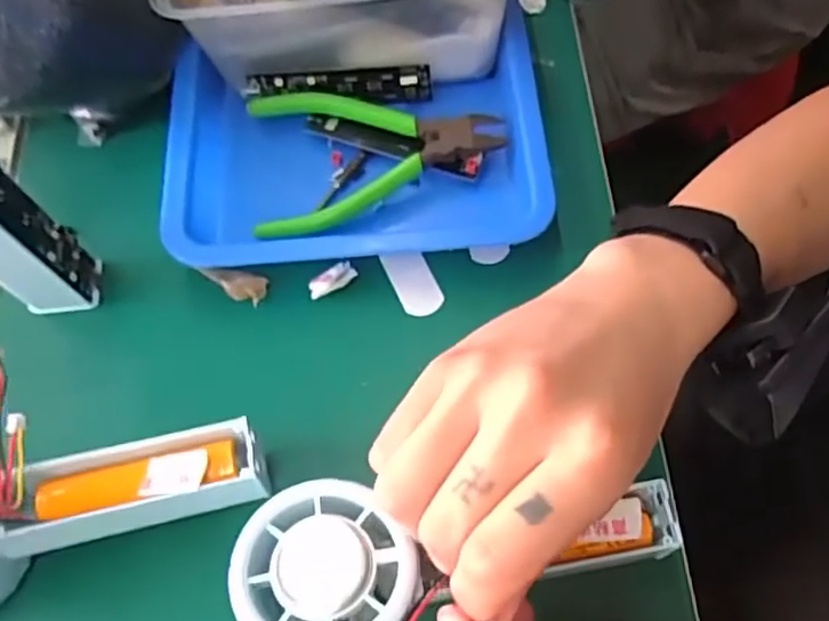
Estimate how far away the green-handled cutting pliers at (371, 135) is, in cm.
32.8
